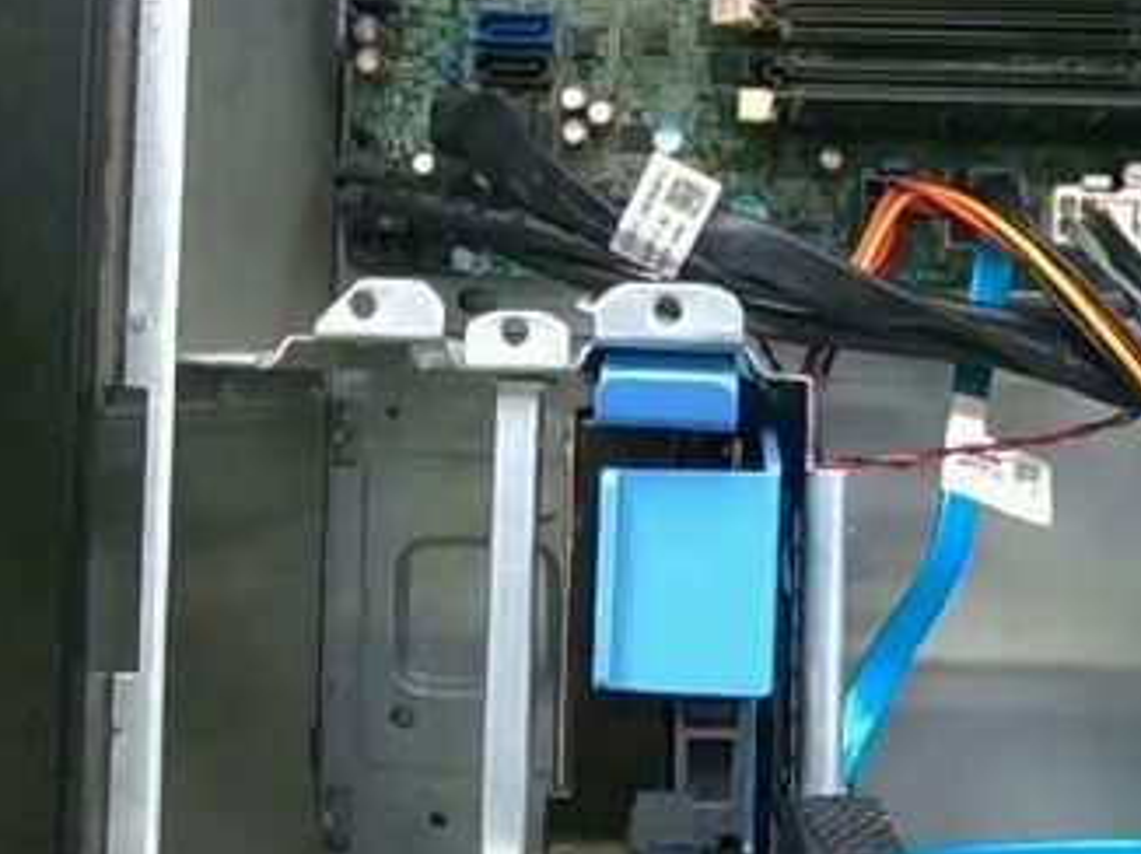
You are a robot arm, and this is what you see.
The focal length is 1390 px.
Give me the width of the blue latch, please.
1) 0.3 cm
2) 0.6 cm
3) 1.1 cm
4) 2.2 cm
4
